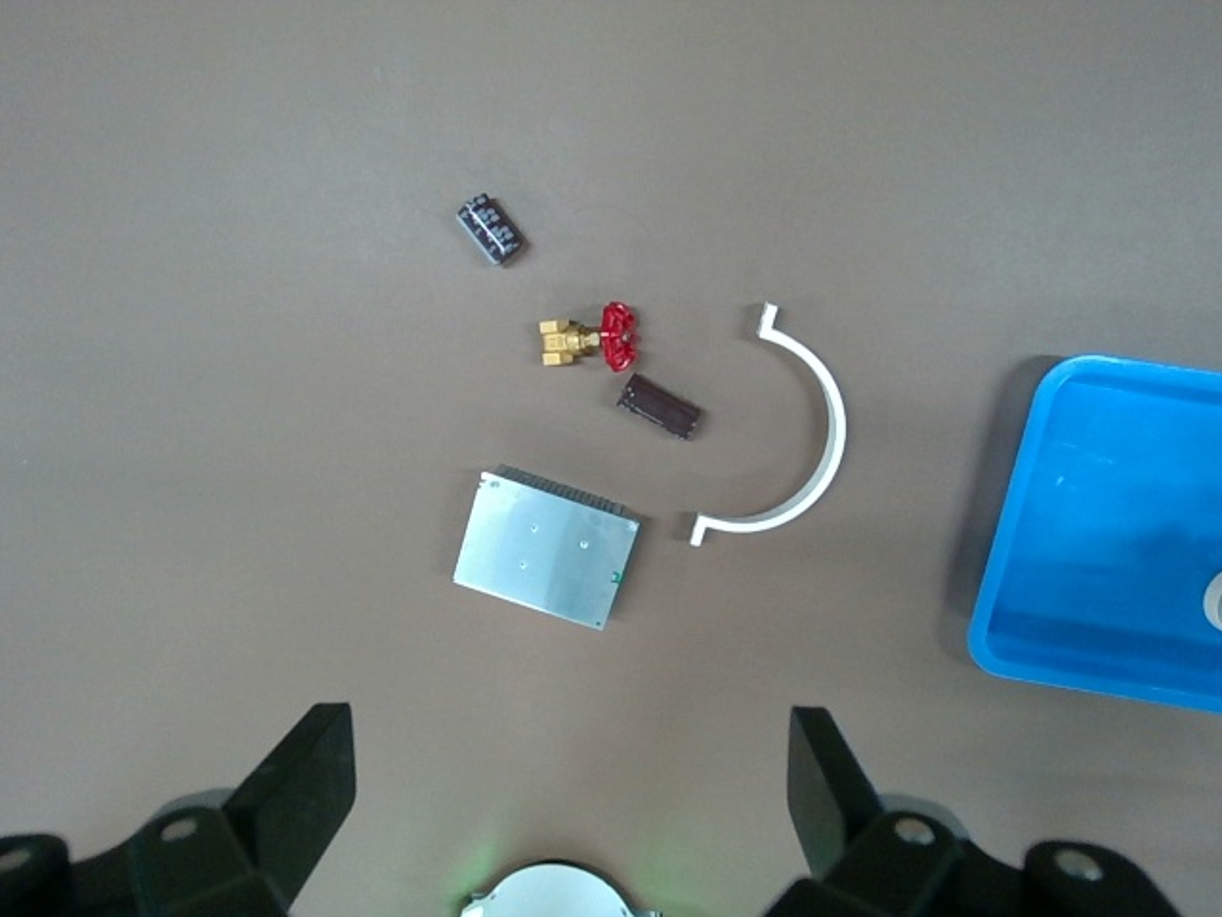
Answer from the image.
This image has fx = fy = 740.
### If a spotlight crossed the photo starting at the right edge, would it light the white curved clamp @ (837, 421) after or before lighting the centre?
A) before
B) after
A

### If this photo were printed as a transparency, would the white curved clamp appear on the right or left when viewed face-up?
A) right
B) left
A

